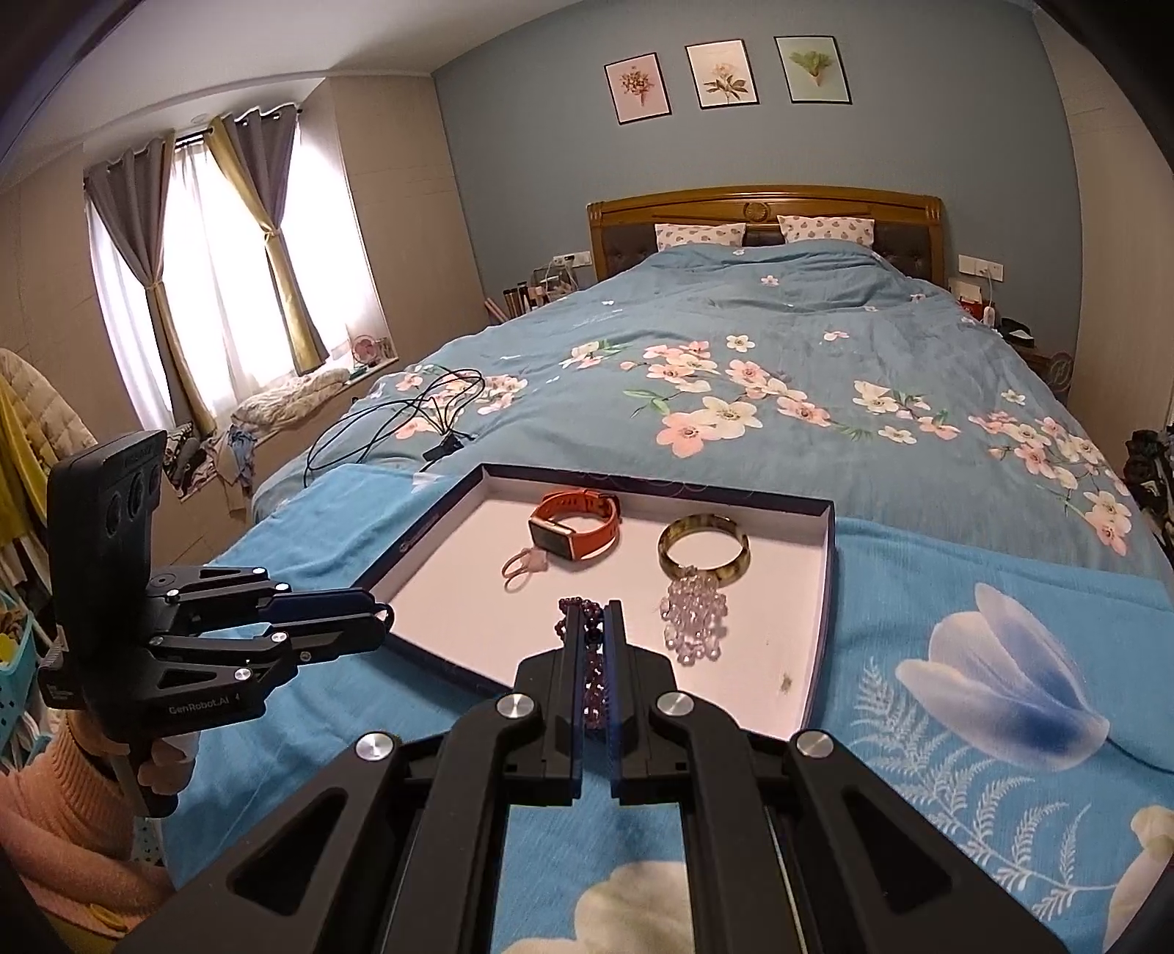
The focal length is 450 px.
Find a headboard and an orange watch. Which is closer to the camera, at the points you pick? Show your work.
Headboard: at (907, 240), depth ≈ 134.1 cm
Orange watch: at (556, 538), depth ≈ 31.5 cm
Comparison: 31.5 < 134.1
Closer to the camera: orange watch
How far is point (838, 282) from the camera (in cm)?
128.7
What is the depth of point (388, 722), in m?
0.231
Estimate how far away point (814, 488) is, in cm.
43.9
